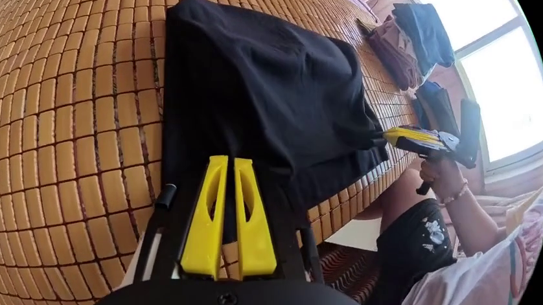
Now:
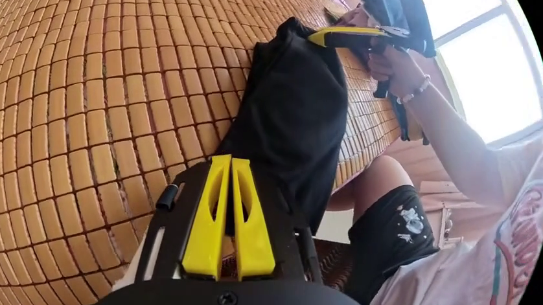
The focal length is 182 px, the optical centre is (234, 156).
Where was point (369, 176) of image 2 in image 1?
[397, 189]
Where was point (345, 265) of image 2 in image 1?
[372, 272]
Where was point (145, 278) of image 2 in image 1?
on the gripper
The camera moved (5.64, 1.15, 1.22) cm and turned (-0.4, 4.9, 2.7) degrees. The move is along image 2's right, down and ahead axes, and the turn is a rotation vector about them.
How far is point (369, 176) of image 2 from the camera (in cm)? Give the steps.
Same point in image 1: (397, 189)
Lens distortion: too large to triangulate
Estimated depth ≈ 36.5 cm
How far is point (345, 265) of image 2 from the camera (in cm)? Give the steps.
Same point in image 1: (372, 272)
Lens distortion: too large to triangulate
Estimated depth ≈ 27.3 cm
